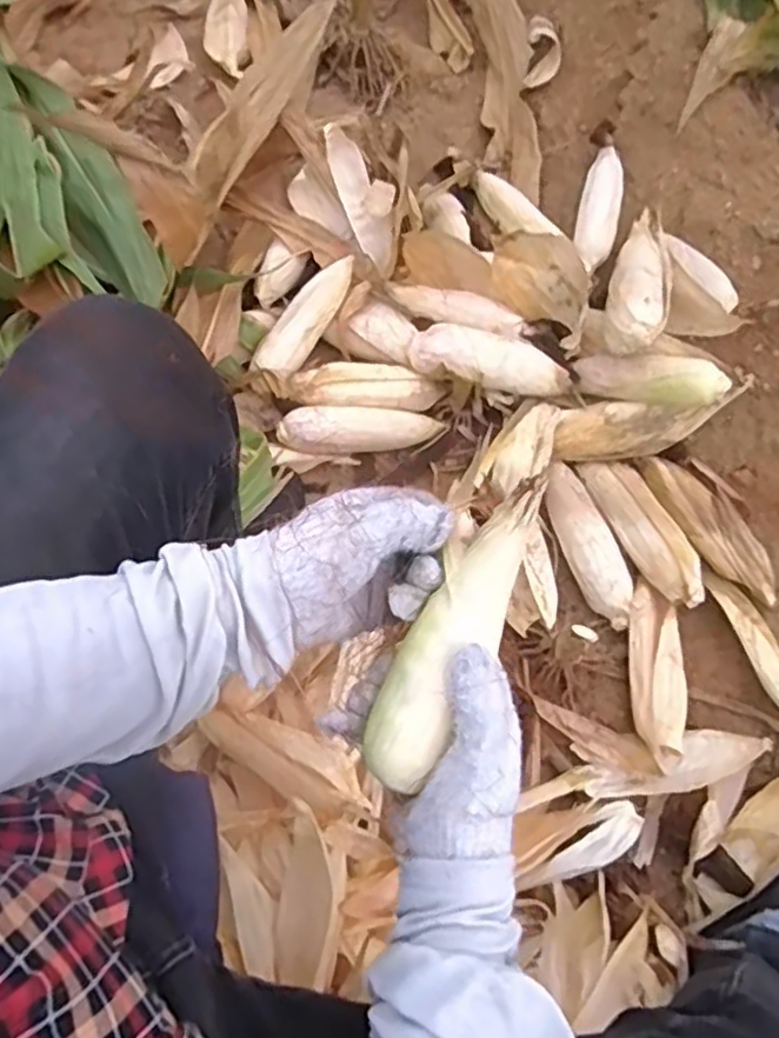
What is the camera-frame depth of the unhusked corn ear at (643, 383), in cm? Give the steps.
Edge pixels: (574, 369), (732, 383)
Actual size parallel to the image plane ≈ 19.0 cm
Apparent size = √((732 − 574)² + (383 − 369)²) = 159 px
Focal length ≈ 740 px
Depth = focal length × actual size / apparent size = 740 × 19.0 / 159 = 88.4 cm
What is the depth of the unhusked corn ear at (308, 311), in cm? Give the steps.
Edge pixels: (351, 256), (264, 376)
Actual size parallel to the image plane ≈ 18.8 cm
Apparent size = √((351 − 264)² + (376 − 256)²) = 148 px
Depth = focal length × actual size / apparent size = 740 × 18.8 / 148 = 94.0 cm
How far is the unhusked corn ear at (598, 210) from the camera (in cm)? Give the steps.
Edge pixels: (611, 145), (587, 273)
Actual size parallel to the image plane ≈ 17.7 cm
Apparent size = √((611 − 587)² + (273 − 145)²) = 130 px
Depth = focal length × actual size / apparent size = 740 × 17.7 / 130 = 100.8 cm
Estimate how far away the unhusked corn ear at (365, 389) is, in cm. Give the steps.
Edge pixels: (288, 381), (444, 391)
Actual size parallel to the image plane ≈ 19.9 cm
Apparent size = √((444 − 288)² + (391 − 381)²) = 156 px
Depth = focal length × actual size / apparent size = 740 × 19.9 / 156 = 94.4 cm
